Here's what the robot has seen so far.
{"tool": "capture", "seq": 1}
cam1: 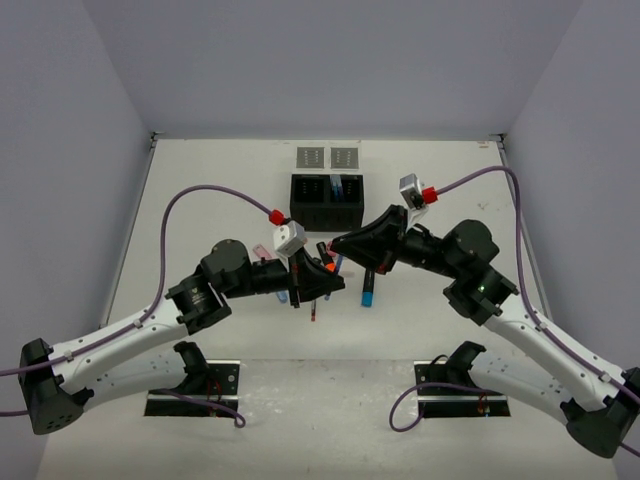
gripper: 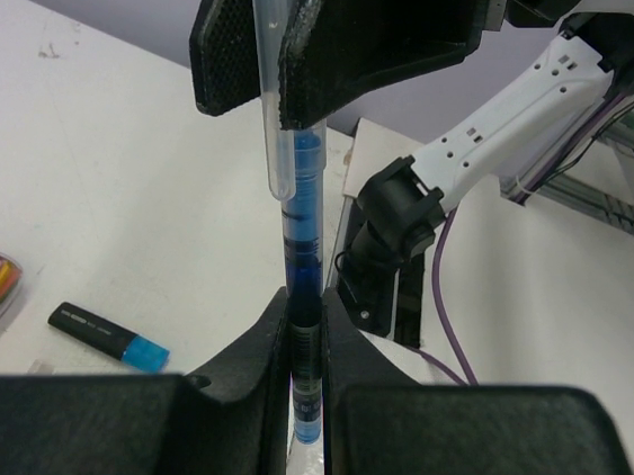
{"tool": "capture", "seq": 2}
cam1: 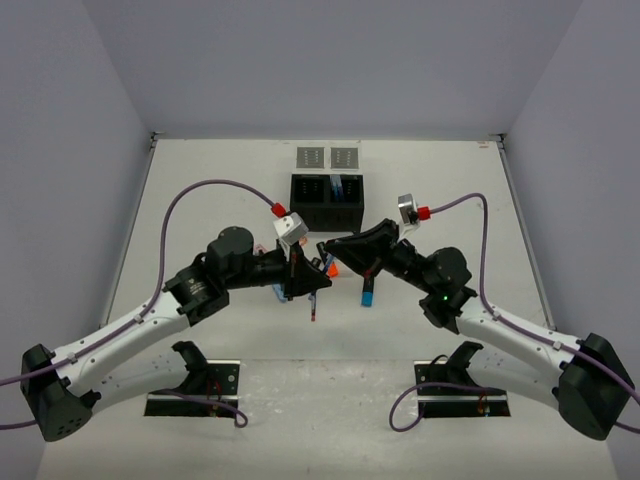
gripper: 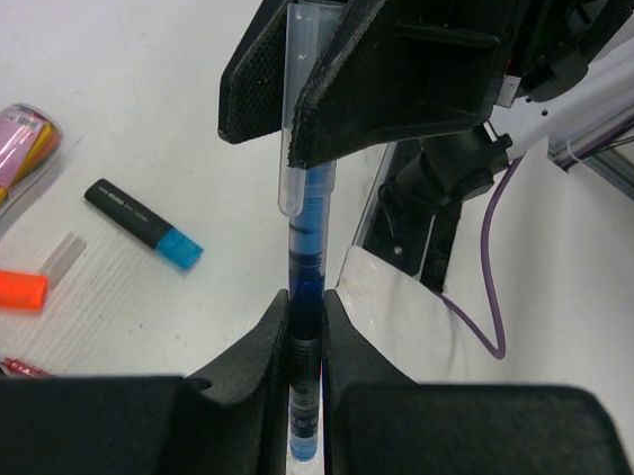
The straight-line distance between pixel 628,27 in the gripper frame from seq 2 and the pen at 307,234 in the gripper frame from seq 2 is 26.2 centimetres.
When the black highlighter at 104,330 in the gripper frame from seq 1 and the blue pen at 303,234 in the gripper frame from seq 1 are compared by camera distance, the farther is the black highlighter.
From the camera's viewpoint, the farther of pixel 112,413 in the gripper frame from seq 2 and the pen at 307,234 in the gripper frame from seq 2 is the pen at 307,234 in the gripper frame from seq 2.
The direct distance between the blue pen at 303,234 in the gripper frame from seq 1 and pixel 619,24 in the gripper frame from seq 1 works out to 41.0 centimetres.
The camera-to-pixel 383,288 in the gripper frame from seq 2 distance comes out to 45.9 centimetres.
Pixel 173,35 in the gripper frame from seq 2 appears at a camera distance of 48.6 centimetres.
